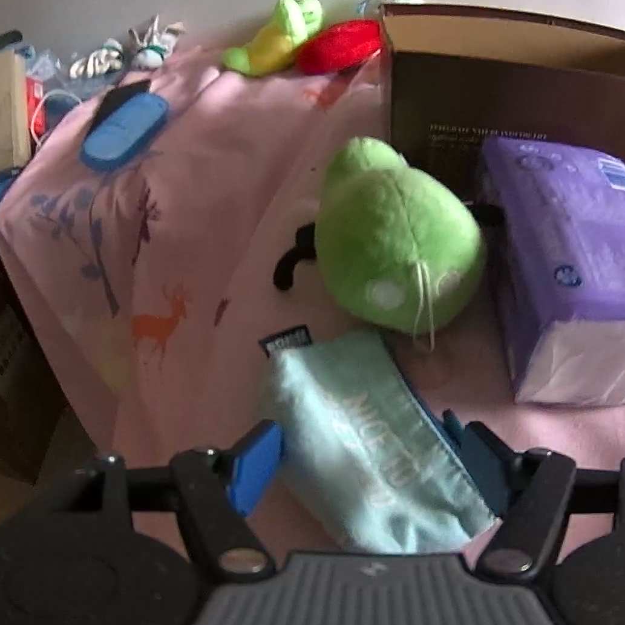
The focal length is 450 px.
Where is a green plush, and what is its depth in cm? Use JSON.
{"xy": [398, 246], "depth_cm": 18.2}
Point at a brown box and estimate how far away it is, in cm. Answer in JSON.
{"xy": [472, 74], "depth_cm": 23.4}
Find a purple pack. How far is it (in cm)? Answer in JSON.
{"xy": [606, 312], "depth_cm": 15.8}
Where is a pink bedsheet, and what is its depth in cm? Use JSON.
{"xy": [139, 271], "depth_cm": 34.3}
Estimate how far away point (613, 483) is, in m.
0.084
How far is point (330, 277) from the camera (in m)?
0.207
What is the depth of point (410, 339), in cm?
22.5
